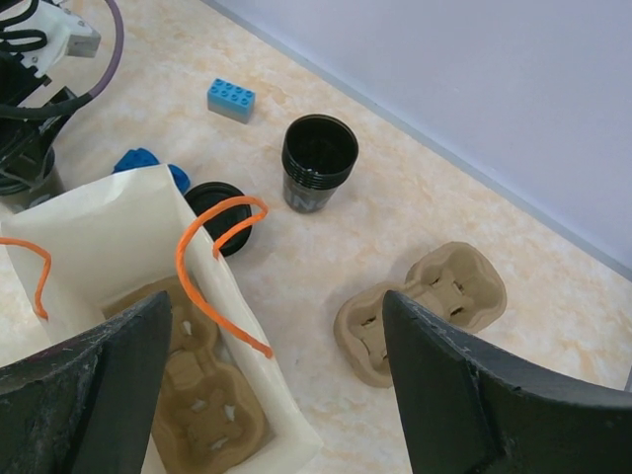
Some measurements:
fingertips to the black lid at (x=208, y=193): 41.8 centimetres
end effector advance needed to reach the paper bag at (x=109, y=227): 13.0 centimetres
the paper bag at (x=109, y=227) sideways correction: left 12.9 centimetres
